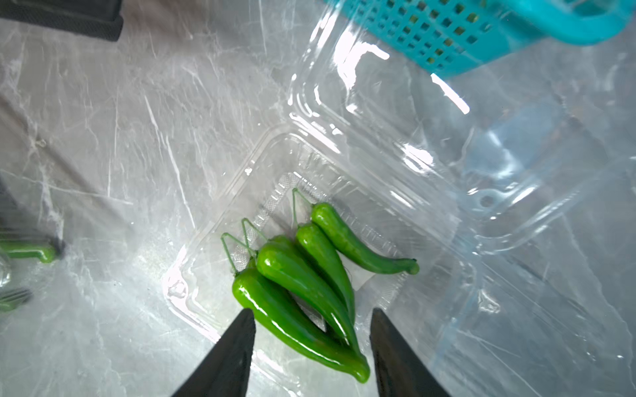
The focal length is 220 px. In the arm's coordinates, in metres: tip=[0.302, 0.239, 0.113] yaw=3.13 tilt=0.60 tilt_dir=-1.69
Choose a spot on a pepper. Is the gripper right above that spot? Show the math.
Pepper: pixel (312, 239)
Spot straight below the gripper: (306, 283)
Error right in the picture ≈ 0.006 m
Error up in the picture ≈ 0.028 m
Picture right, in the arm's axes = (cos(yaw), sin(yaw)) = (cos(3.13), sin(3.13)) = (-1.000, 0.012)
Picture up, in the arm's axes = (-sin(yaw), cos(yaw)) = (-0.012, -1.000)
Move = error right × picture right + error up × picture up = 0.006 × (-1.000, 0.012) + 0.028 × (-0.012, -1.000) = (-0.006, -0.028) m
Target = tip + move = (0.302, 0.239) + (-0.006, -0.028) = (0.296, 0.211) m
Distance to move = √((-0.006)² + (-0.028)²) = 0.029 m
Lined up (within 0.02 m)? 0.029 ≥ 0.02, so no
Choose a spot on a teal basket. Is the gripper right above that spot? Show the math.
Teal basket: pixel (453, 35)
Spot straight below the gripper: (306, 283)
Error right in the picture ≈ 0.112 m
Error up in the picture ≈ 0.174 m
Picture right, in the arm's axes = (cos(yaw), sin(yaw)) = (cos(3.13), sin(3.13)) = (-1.000, 0.012)
Picture up, in the arm's axes = (-sin(yaw), cos(yaw)) = (-0.012, -1.000)
Move = error right × picture right + error up × picture up = 0.112 × (-1.000, 0.012) + 0.174 × (-0.012, -1.000) = (-0.114, -0.173) m
Target = tip + move = (0.302, 0.239) + (-0.114, -0.173) = (0.188, 0.066) m
Distance to move = √((-0.114)² + (-0.173)²) = 0.207 m
Lined up (within 0.02 m)? 0.207 ≥ 0.02, so no
